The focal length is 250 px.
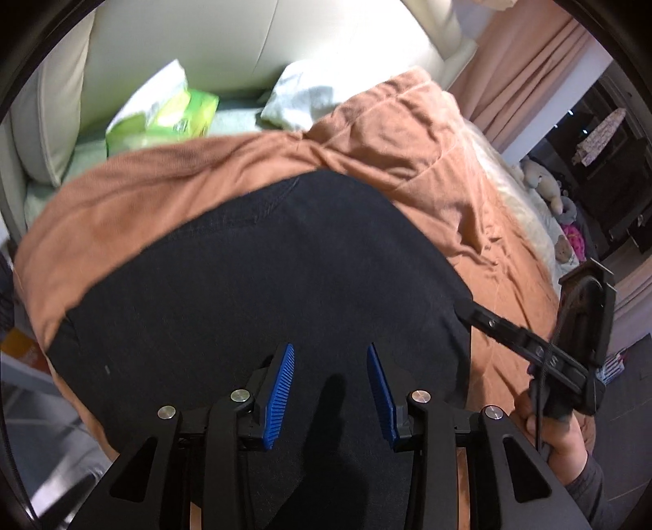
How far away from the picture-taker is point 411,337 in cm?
18.6

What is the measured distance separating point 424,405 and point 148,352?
0.122 metres

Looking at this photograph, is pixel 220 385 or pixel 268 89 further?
pixel 268 89

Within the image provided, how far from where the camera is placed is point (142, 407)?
0.270 ft

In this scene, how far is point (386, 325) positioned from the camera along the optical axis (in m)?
0.180

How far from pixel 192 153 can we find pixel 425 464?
26.1 centimetres

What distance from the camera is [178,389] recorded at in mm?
97

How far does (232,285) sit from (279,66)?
0.392 meters

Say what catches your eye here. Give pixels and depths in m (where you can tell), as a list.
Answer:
- cream headboard (245, 45)
- orange blanket (408, 135): 0.306 m
- green tissue pack (171, 114): 0.168 m
- black pants (261, 294): 0.147 m
- white cloth (302, 98): 0.310 m

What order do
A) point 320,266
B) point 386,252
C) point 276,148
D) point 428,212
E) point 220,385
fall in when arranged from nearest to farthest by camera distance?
point 220,385, point 320,266, point 386,252, point 276,148, point 428,212

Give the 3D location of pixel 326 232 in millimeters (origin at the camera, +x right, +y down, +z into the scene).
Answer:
(-2, -38, 203)

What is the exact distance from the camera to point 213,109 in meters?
0.232

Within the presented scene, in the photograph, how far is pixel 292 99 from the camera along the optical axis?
1.018 ft

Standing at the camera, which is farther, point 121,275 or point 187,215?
point 187,215

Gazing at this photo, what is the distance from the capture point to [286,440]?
0.351 feet

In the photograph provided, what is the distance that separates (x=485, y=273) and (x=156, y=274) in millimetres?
518

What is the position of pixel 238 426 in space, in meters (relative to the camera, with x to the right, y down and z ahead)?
(-0.027, 0.044, 0.062)

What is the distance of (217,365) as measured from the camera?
0.112m
